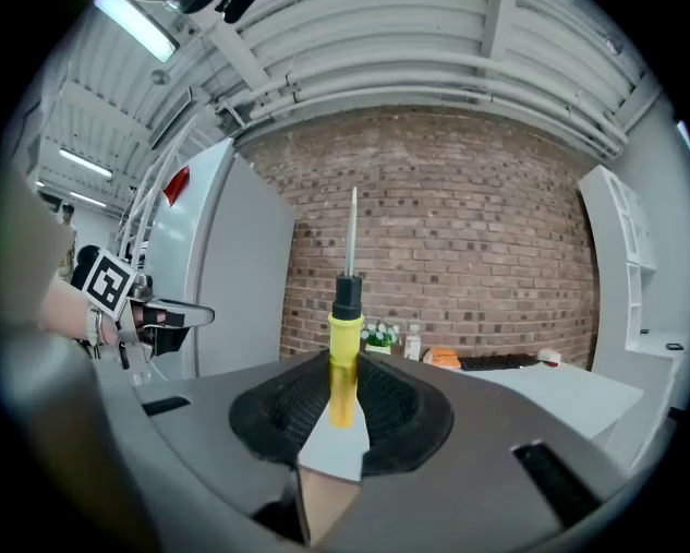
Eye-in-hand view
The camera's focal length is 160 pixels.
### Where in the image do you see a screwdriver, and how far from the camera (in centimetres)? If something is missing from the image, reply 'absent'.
(343, 335), 9 centimetres

